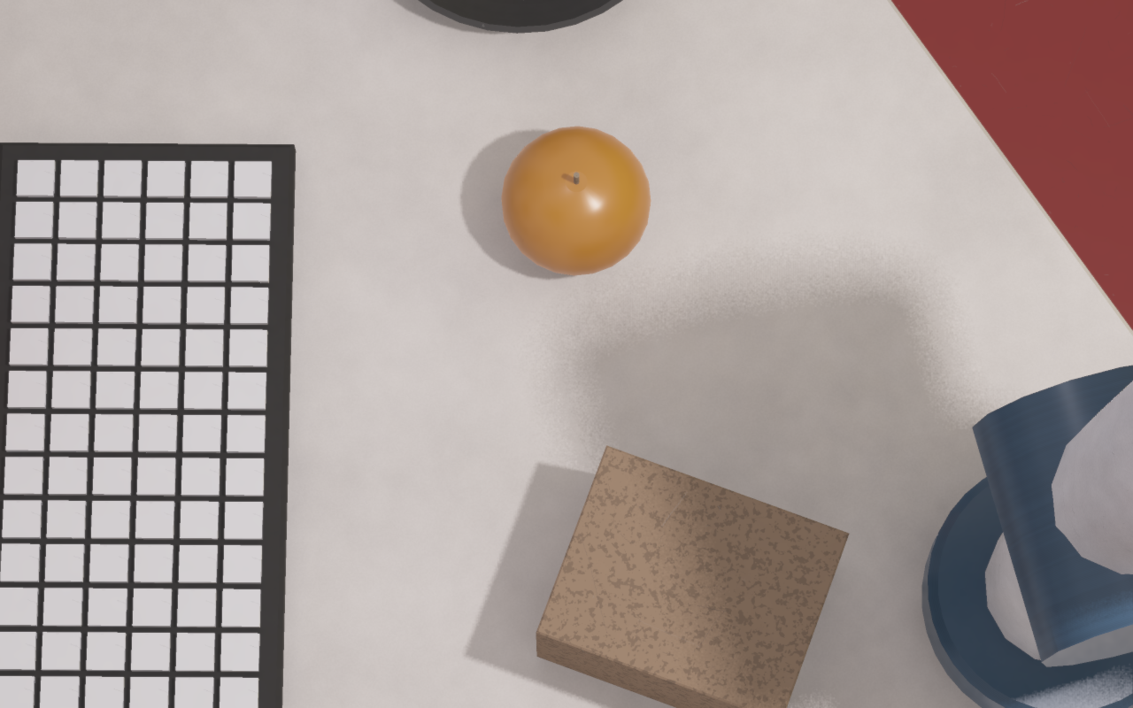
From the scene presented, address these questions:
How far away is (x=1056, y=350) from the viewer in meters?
1.648

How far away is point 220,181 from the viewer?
1.648 m

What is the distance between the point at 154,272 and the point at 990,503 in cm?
37.5

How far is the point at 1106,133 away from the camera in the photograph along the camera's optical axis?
251.1 cm

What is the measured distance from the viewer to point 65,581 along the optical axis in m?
1.606

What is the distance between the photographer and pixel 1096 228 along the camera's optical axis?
8.188 feet

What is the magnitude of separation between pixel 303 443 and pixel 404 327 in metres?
0.068

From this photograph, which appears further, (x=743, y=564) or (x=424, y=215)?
(x=424, y=215)

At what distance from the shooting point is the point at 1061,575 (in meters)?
1.403

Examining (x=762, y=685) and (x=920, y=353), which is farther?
(x=920, y=353)

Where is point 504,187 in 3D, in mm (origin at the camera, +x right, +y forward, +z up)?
(-27, 1627, 72)

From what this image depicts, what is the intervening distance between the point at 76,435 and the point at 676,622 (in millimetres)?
275

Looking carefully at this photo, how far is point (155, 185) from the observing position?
164.7 cm

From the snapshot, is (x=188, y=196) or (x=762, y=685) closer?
(x=762, y=685)

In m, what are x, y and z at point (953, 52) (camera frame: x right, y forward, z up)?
(0.260, 2.524, 0.202)

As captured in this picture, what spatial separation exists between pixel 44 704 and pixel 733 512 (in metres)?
0.303

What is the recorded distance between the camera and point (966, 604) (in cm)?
158.6
